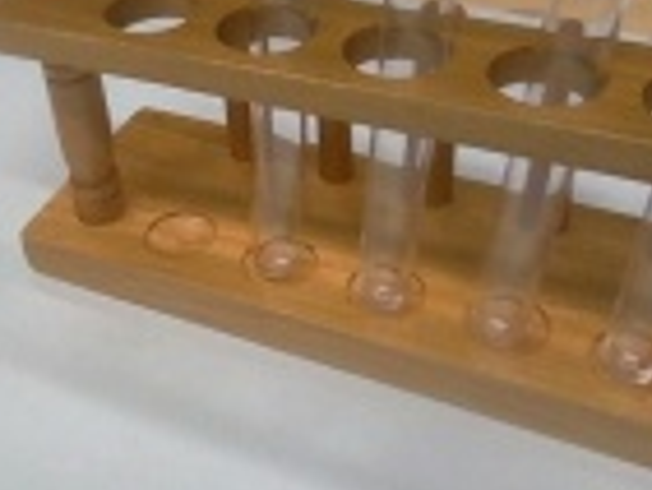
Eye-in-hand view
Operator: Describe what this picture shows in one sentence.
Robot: A wooden rack holding several clear, empty-looking glass test tubes stands on a pale surface, with the leftmost slot left empty.
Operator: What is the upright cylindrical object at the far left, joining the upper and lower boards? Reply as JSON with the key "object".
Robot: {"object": "wooden post"}
Operator: Give me the direct distance from pixel (460, 261) to the wooden tube rack near (547, 131). Tell me briefly.
Robot: 79 mm
Operator: What's the z-distance of the wooden tube rack near (547, 131) from the camera? Tell me briefly.
Robot: Roughly 189 mm from the viewpoint.
